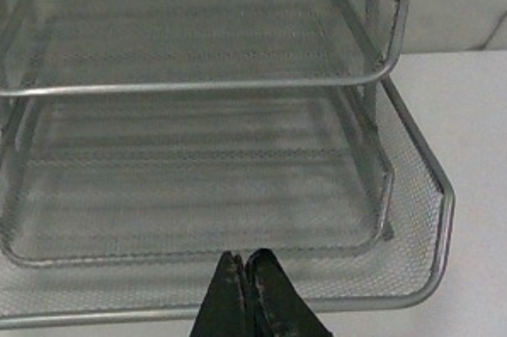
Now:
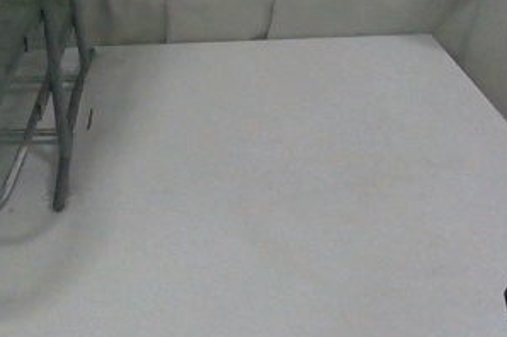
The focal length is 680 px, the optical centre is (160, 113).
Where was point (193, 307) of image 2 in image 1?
out of view
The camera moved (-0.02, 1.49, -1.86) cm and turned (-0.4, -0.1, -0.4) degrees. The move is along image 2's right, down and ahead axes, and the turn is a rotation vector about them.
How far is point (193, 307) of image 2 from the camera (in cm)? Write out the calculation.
In image 1: out of view, so can't triangulate
Depth by eye ≈ 44.3 cm
